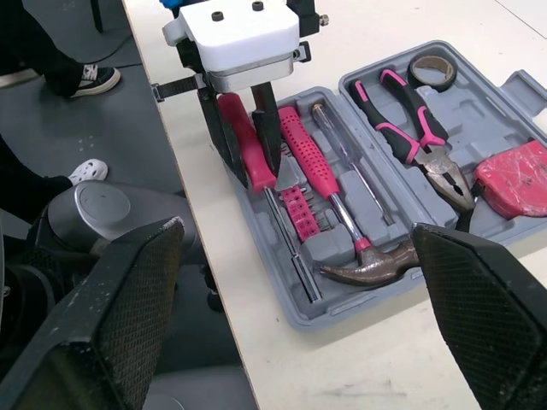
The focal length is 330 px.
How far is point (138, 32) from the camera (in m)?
0.43
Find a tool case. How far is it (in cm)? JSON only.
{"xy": [487, 121], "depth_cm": 28.3}
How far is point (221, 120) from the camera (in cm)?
22.9
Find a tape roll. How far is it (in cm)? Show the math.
Pixel: (438, 63)
Edges: (408, 69), (456, 76)
Size in the image = sqrt((456 - 408)^2 + (76 - 69)^2) = 49 px
Actual size ≈ 4.4 cm
Distance = focal length * actual size / size in the image = 330 * 4.4 / 49 = 29.6 cm
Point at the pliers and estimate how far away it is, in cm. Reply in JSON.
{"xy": [428, 153], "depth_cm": 27.4}
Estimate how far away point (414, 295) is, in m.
0.24
